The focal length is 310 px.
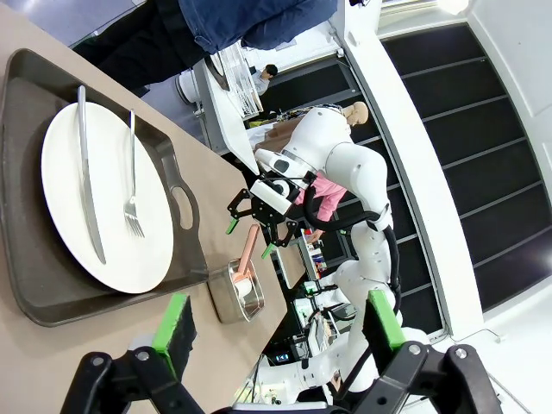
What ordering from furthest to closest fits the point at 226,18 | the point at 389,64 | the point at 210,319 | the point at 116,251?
the point at 389,64 → the point at 226,18 → the point at 210,319 → the point at 116,251

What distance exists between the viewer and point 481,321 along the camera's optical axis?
3916 millimetres

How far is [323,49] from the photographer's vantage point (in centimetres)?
475.5

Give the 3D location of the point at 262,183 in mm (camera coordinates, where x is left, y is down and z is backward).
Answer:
(23, -51, -567)

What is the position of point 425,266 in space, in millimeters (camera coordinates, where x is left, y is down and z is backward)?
(-2373, 859, -4520)

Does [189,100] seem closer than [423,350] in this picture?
No

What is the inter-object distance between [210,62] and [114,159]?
1246 mm

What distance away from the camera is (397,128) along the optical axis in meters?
4.522

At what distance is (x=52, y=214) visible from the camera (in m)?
0.244

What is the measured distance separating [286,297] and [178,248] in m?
1.604

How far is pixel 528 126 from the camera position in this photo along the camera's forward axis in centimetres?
393.7

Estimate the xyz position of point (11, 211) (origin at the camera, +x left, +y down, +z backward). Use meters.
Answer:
(0.240, 0.000, -0.213)

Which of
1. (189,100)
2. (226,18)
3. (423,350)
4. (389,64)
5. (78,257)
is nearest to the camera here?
(423,350)

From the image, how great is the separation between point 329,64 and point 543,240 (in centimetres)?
481.6

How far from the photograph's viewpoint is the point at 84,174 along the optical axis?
31.6 centimetres

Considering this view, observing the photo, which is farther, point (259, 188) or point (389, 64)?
point (389, 64)

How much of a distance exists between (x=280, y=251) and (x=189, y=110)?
2.075 m

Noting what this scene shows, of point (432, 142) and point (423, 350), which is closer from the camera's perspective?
point (423, 350)

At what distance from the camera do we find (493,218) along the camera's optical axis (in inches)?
160.61

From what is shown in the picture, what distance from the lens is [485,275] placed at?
4.025 metres

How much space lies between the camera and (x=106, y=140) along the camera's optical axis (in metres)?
0.379

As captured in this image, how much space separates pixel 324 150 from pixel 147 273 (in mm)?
418

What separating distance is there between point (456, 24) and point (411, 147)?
9.440 feet
